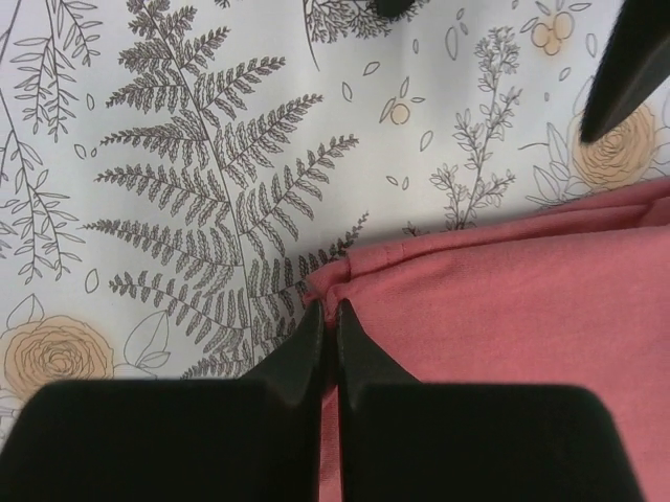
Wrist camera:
The spot at pixel column 359, row 33 is less than 3 inches from camera, true?
(1) No (2) Yes
1
Is the spot at pixel column 18, row 92 at less than 9 inches from the camera?
(1) No (2) Yes
2
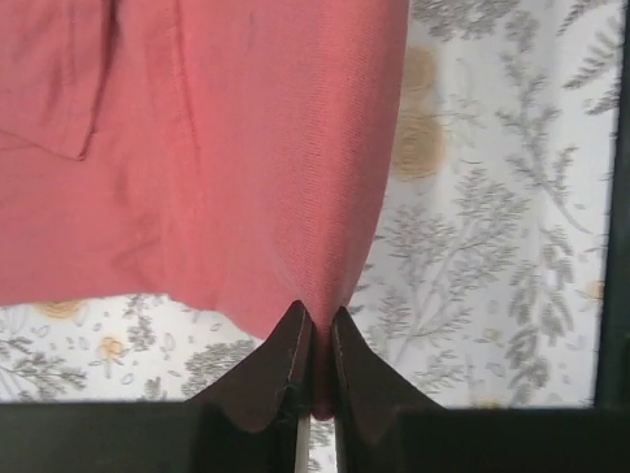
The spot at pixel column 600, row 66 is less than 6 inches from camera, true?
(1) Yes (2) No
2
Is the spot at pixel column 491, row 57 at less than 14 inches from the camera?
(1) No (2) Yes
2
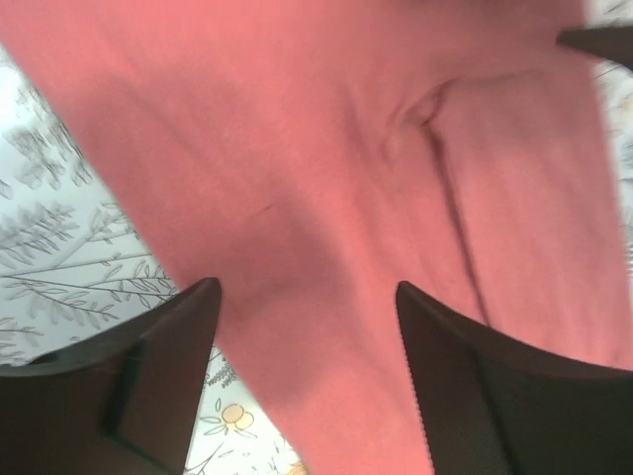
The spot at pixel column 262, row 397 is less than 13 inches from camera, true?
(1) No (2) Yes
2
Is the spot at pixel column 437, row 30 at less than 20 inches from the camera?
(1) No (2) Yes
2
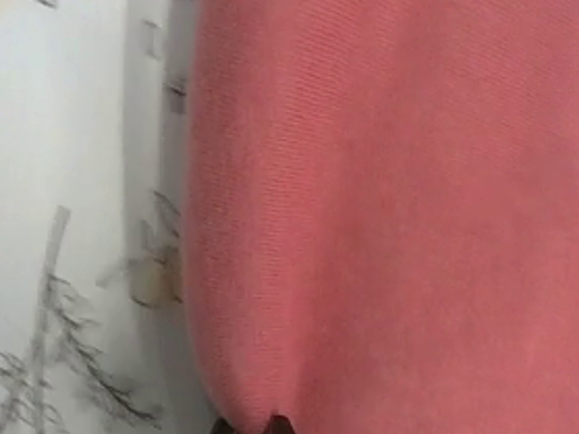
The spot at pixel column 100, row 11 is less than 13 inches from camera, true?
(1) No (2) Yes
2
Is the spot at pixel column 399, row 422 at less than 4 inches from the camera?
(1) Yes (2) No
2
